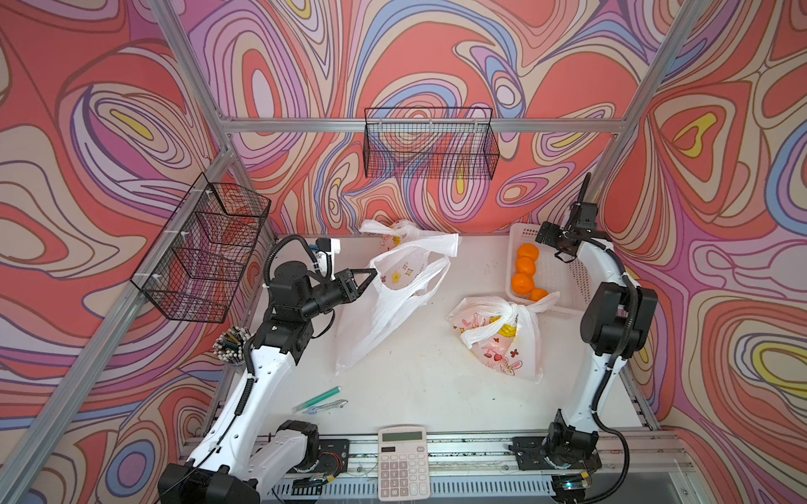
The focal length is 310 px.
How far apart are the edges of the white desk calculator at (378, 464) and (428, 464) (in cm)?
11.9
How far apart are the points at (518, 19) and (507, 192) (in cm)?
50.9
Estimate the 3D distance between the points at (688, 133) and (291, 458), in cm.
112.8
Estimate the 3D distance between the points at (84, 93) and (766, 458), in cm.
139.9
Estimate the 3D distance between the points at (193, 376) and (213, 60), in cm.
82.0
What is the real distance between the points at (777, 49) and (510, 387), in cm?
87.4
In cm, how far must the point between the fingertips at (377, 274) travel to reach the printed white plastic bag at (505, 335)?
39.8
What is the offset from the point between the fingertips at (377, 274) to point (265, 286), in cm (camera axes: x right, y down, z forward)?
-17.7, 1.7, -16.8
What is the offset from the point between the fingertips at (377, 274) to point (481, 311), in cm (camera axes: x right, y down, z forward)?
27.1, 10.6, 13.9
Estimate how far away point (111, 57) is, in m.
0.578
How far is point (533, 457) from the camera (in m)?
0.742
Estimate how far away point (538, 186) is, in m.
1.107
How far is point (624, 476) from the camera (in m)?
0.694
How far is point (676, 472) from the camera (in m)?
0.730
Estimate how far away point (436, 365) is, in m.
0.899
